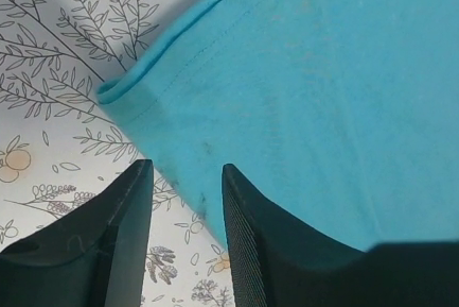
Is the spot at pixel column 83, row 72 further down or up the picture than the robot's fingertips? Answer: Up
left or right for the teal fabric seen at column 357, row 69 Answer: Right
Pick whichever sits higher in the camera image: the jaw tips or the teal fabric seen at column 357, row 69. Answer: The teal fabric seen at column 357, row 69
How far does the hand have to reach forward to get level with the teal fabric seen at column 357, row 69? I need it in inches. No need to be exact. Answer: 4 inches
